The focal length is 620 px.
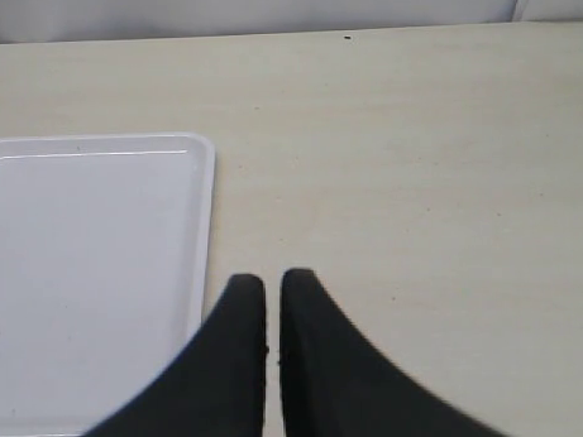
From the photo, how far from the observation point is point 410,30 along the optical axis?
2.236 feet

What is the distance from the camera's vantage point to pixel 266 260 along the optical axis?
1.302 ft

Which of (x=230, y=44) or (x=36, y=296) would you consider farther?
(x=230, y=44)

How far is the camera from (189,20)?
67.3cm

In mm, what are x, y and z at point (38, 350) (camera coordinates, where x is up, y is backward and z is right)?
(-72, -341, -139)

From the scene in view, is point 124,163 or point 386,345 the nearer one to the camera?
point 386,345

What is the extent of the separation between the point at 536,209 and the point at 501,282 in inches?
3.22

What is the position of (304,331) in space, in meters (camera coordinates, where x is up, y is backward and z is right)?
(-0.016, -0.092, 0.002)

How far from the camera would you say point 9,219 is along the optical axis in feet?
1.408

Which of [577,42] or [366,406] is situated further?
[577,42]

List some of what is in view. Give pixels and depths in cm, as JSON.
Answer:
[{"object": "tray", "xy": [36, 274], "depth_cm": 38.6}]

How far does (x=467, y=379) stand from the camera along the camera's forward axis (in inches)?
13.06

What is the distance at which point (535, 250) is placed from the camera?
407 mm

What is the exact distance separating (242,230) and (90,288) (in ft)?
0.344

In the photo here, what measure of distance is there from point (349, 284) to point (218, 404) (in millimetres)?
314

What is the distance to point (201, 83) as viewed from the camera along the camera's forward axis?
591 millimetres

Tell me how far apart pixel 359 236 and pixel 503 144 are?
0.165 m

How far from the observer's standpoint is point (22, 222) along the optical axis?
425mm
